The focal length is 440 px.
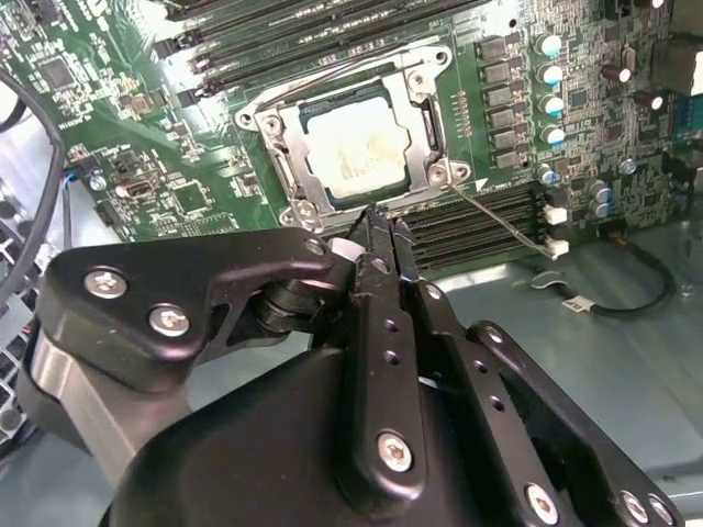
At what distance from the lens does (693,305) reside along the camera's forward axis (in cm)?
19.1

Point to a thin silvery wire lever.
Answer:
[501,221]

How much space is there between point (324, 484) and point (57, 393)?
0.047 metres

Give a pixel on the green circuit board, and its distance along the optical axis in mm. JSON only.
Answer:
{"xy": [199, 198], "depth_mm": 230}

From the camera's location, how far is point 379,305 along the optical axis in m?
0.097

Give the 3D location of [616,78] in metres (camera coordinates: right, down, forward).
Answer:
(0.117, -0.080, 0.188)

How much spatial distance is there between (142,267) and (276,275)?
0.029 metres

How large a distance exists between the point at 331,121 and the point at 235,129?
4.7 cm

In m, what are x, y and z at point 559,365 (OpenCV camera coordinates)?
(0.094, 0.046, 0.193)

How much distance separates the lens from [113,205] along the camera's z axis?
233 mm

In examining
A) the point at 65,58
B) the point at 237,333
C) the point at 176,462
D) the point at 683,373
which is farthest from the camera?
the point at 65,58

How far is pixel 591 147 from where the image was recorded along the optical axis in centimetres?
21.4

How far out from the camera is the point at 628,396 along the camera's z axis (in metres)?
0.171

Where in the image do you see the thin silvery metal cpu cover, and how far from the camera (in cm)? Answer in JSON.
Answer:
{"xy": [288, 165], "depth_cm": 21.4}

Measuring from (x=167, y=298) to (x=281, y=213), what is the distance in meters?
0.165

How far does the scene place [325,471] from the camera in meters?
0.062

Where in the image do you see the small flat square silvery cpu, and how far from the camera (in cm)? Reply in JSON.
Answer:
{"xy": [357, 154], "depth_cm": 20.9}

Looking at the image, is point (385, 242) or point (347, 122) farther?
point (347, 122)

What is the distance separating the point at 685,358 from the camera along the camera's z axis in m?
0.175

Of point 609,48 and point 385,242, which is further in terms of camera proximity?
point 609,48

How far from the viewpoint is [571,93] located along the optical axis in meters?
0.200
